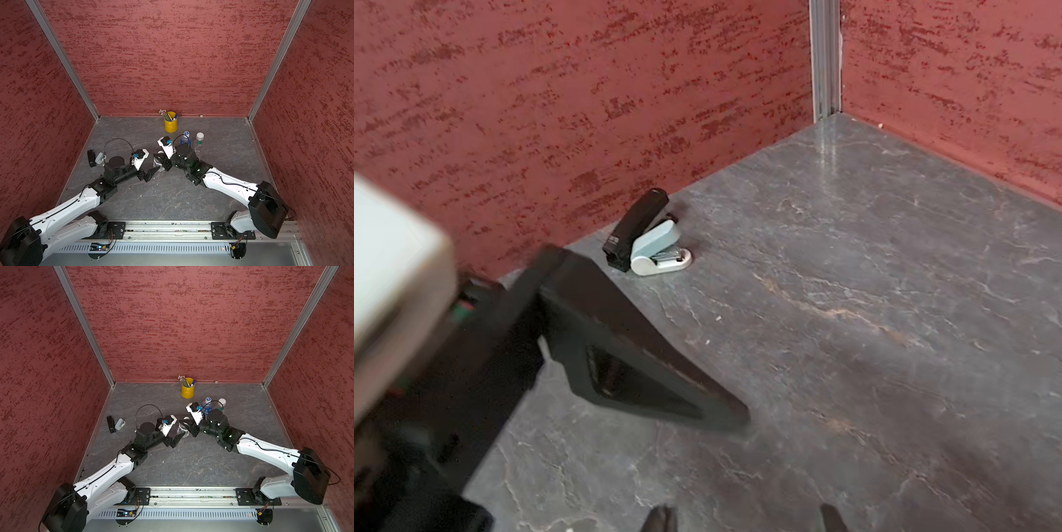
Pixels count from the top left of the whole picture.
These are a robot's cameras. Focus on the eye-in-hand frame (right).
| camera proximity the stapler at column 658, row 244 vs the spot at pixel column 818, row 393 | spot at pixel column 818, row 393 |
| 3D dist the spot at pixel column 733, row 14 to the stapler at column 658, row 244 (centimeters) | 33.7 |
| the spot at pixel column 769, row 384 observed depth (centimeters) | 39.0 |
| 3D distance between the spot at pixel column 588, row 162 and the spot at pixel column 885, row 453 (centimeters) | 49.2 |
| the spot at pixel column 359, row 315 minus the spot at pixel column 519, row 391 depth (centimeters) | -9.2 |
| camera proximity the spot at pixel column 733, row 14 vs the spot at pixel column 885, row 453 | spot at pixel column 885, row 453 |
